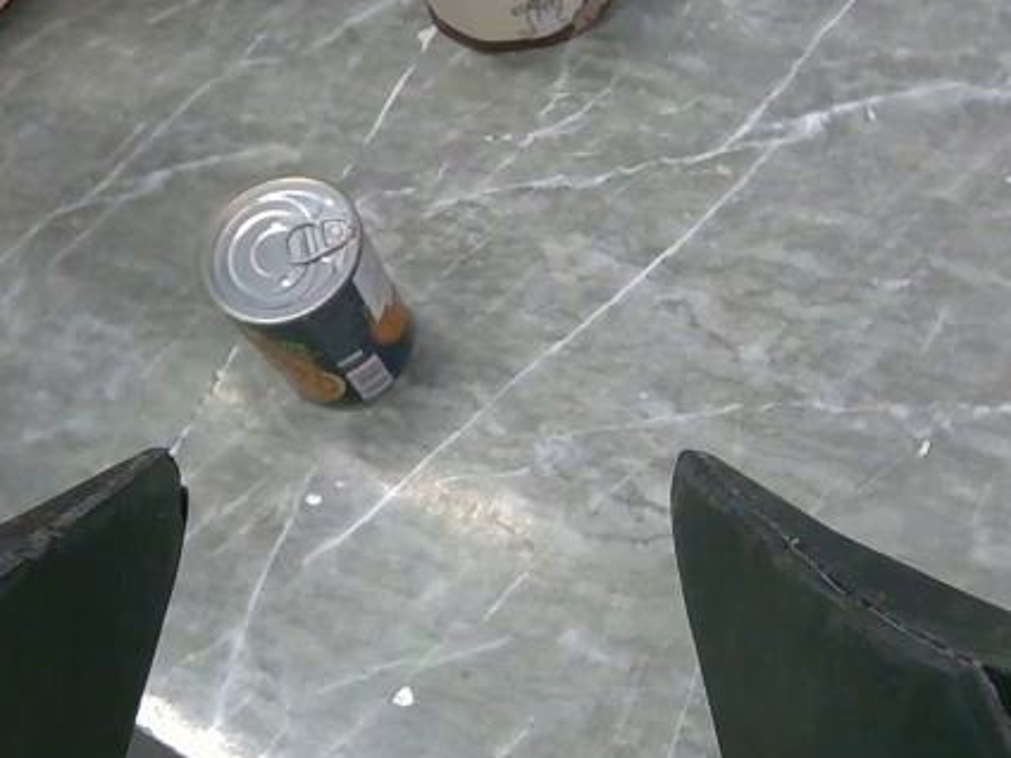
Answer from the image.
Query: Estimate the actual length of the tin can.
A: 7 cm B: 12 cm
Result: B
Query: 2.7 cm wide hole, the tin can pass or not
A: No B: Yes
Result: A
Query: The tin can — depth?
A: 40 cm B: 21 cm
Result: A
